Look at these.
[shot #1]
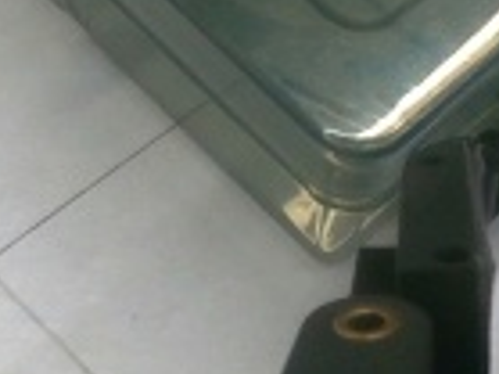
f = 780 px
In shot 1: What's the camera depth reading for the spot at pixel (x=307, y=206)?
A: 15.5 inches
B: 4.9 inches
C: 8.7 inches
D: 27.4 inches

B

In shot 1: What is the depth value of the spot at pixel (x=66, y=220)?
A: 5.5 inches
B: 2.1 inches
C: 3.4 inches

A

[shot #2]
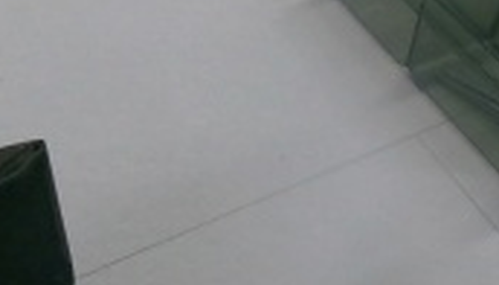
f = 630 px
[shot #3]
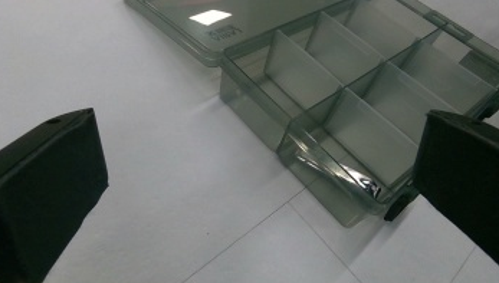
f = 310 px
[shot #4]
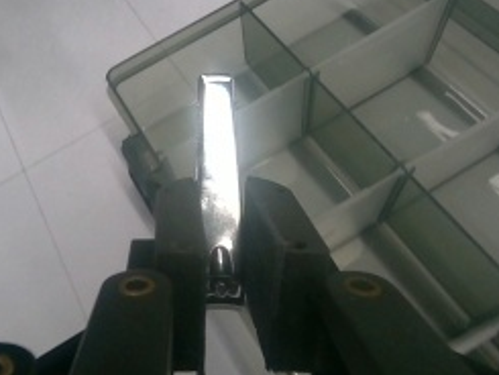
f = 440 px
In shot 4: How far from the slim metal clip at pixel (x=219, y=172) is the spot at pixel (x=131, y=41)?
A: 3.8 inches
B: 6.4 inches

B

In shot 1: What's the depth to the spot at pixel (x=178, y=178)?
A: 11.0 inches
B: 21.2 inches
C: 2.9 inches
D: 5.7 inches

D

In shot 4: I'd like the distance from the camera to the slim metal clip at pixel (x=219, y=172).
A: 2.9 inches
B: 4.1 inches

B

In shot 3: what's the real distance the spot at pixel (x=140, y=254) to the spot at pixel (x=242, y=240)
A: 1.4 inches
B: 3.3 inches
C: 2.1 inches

C

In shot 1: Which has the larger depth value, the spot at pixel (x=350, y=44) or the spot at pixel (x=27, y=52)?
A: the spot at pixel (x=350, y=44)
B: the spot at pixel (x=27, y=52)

B

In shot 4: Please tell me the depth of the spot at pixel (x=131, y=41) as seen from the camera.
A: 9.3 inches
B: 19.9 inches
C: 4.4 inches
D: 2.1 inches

A

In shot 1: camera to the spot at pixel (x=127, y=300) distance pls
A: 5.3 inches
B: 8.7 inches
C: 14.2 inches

A

